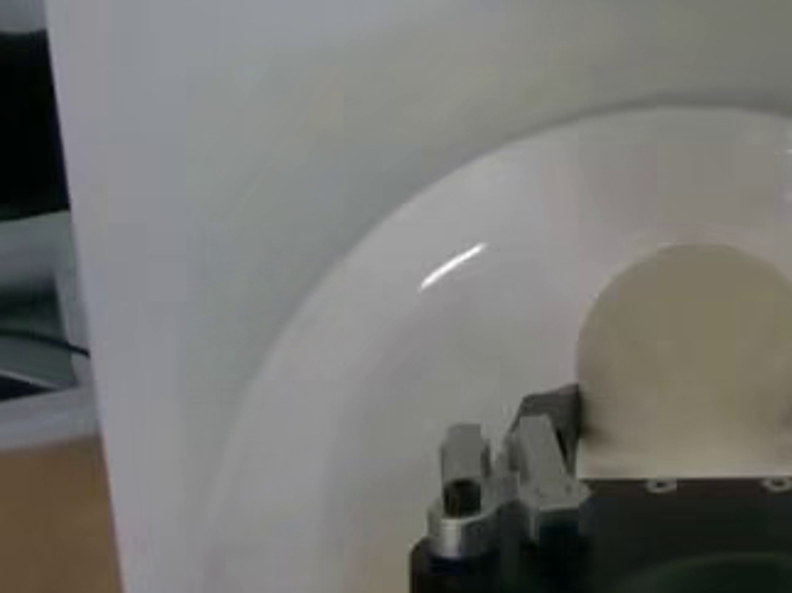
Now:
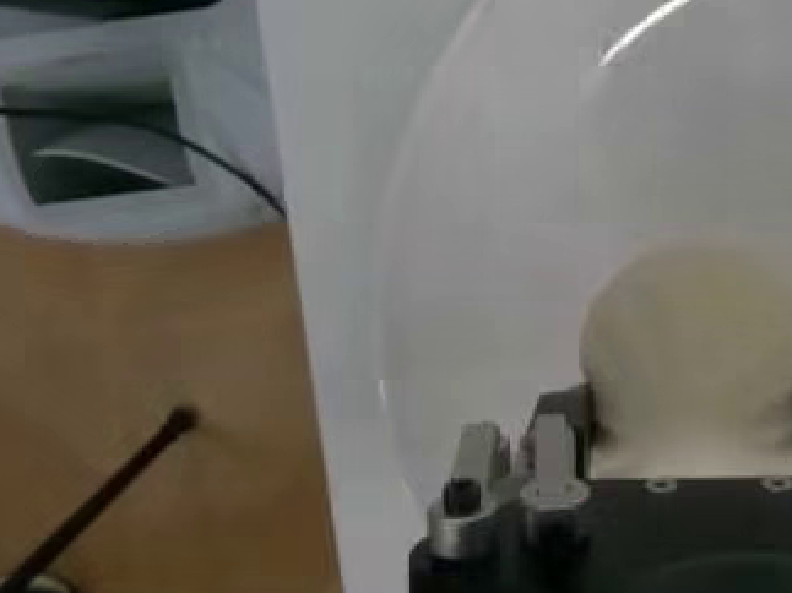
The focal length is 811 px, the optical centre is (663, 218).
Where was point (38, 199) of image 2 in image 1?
out of view
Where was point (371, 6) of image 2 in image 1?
[197, 305]
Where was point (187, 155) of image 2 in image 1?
[73, 357]
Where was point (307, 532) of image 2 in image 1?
out of view
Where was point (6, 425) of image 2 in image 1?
out of view
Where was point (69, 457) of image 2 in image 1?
out of view
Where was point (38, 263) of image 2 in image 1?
out of view
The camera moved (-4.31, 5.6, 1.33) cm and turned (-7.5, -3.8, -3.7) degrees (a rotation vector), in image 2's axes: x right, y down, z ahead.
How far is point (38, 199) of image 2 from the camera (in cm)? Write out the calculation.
In image 1: out of view, so can't triangulate
Depth by eye ~ 78.7 cm
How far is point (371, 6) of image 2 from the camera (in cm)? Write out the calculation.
In image 1: (197, 305)
Lens distortion: small
Without the rotation = (197, 305) rotated by (7.5, 3.8, 3.7) degrees = (266, 170)
Parallax in y = 170 - 6 = 164 px
Pixels from centre = 170 - 218 = -48 px
Depth = (focal length * move down - pixels from centre * move ahead) / parallax = (811 * 5.6 - (-48) * 1.33) / 164 = (4541.6 - (-63.84)) / 164 = 4605.44 / 164 = 28.1 cm
